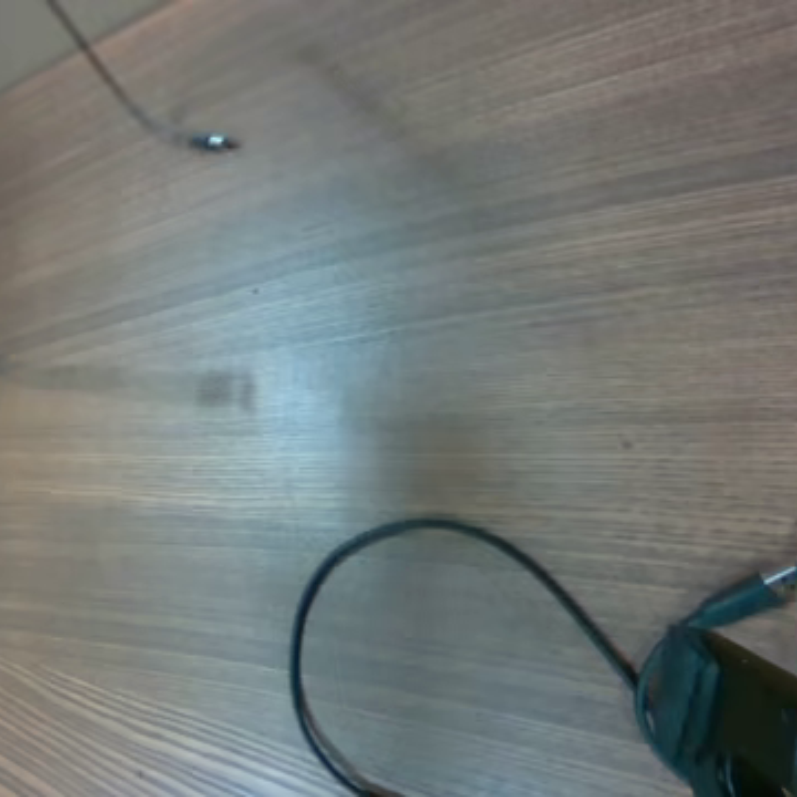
the plug at column 760, row 594 observed depth ... 271 millimetres
the plug at column 760, row 594 side-to-side offset ... right by 164 millimetres
